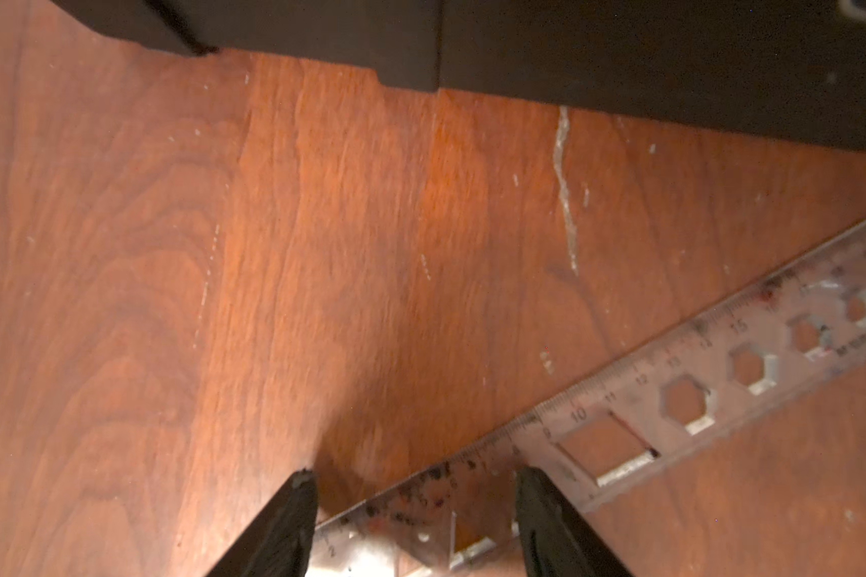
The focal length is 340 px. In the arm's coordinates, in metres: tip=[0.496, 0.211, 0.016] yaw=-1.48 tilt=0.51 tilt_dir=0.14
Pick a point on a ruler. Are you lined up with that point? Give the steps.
Ruler: pixel (800, 327)
Spot straight below the gripper: (423, 489)
Offset right in the picture ≈ 0.105 m
Offset up in the picture ≈ 0.044 m
Picture right, in the arm's axes = (cos(yaw), sin(yaw)) = (cos(-1.48), sin(-1.48)) = (0.091, -0.996)
Picture up, in the arm's axes = (-sin(yaw), cos(yaw)) = (0.996, 0.091)
Move = offset right × picture right + offset up × picture up = 0.105 × (0.091, -0.996) + 0.044 × (0.996, 0.091) = (0.053, -0.101) m
New position = tip + move = (0.496, 0.211) + (0.053, -0.101) = (0.549, 0.110) m
Distance to move = √(0.053² + (-0.101)²) = 0.114 m
Lined up (within 0.02 m)? 0.114 ≥ 0.02, so no
